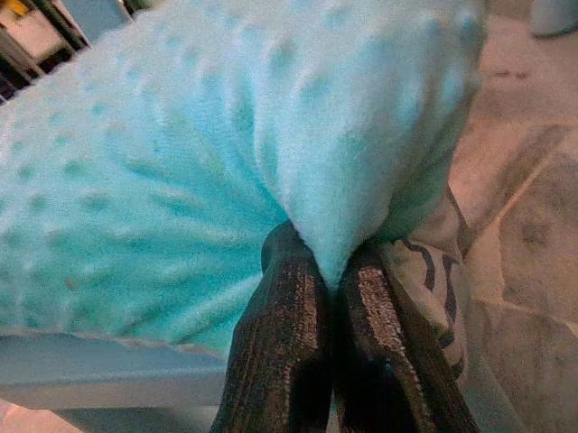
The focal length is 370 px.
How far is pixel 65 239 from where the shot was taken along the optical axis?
0.362 feet

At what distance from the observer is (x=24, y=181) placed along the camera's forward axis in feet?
0.393

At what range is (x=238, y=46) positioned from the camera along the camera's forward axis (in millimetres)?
97

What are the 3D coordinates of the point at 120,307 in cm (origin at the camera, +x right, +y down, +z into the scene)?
(-5.2, 2.8, 11.3)

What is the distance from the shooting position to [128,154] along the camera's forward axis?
0.352ft

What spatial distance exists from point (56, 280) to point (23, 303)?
1.8 cm

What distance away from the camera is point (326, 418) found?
0.212 ft

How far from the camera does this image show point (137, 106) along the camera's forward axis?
0.110m

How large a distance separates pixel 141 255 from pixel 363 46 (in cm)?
8.3

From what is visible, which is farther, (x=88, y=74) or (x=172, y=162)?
(x=88, y=74)

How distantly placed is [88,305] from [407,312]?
0.323 ft

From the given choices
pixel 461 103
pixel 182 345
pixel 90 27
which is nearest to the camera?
pixel 461 103

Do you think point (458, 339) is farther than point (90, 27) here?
No

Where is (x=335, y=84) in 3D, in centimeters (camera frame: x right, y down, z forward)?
(1.0, -2.8, 7.7)

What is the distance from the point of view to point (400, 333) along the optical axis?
0.061m

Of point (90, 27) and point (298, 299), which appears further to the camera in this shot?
point (90, 27)

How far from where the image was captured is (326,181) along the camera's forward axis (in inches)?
2.89

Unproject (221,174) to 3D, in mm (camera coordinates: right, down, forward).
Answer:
(-19, -12, 101)

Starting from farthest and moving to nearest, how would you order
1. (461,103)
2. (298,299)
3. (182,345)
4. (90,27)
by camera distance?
(90,27)
(182,345)
(461,103)
(298,299)

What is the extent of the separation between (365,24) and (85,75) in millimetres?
112

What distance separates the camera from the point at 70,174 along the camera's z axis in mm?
113

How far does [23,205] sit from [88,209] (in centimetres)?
2.6
